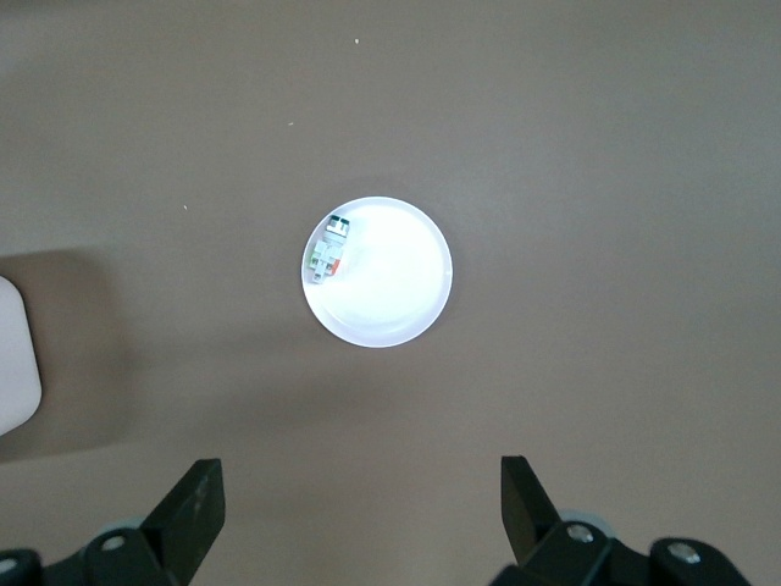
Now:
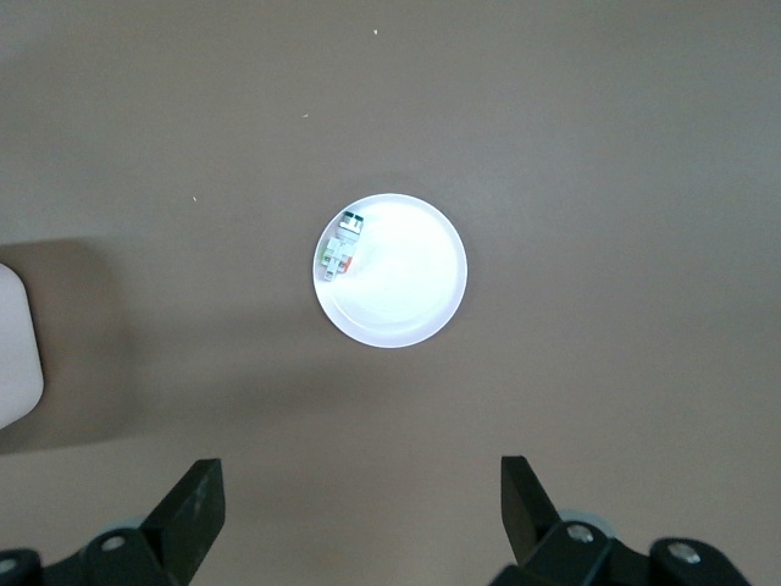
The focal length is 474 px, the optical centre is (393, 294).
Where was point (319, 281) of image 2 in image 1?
[307, 284]
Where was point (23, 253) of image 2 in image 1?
[20, 264]
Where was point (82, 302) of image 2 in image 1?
[78, 311]
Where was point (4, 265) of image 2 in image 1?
[2, 277]
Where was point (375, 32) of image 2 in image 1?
[356, 41]
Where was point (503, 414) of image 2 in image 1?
[493, 410]
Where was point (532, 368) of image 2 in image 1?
[520, 363]
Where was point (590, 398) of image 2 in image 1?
[578, 392]
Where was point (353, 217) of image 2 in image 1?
[339, 221]
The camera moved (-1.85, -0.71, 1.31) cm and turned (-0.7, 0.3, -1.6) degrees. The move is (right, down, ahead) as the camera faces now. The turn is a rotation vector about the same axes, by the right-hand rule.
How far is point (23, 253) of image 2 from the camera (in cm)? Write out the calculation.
Match in image 1: (20, 264)
Lens distortion: small
Corrected for the turn = (20, 264) rotated by (0.7, -0.3, 1.6) degrees = (17, 248)
Disparity in x = 17 - 23 = -6 px, too small to triangulate
Estimated depth ≈ 57.1 cm
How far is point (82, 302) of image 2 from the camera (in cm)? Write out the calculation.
Match in image 1: (78, 311)
Lens distortion: small
Corrected for the turn = (78, 311) rotated by (0.7, -0.3, 1.6) degrees = (74, 296)
Disparity in x = 74 - 82 = -8 px, too small to triangulate
Estimated depth ≈ 57.8 cm
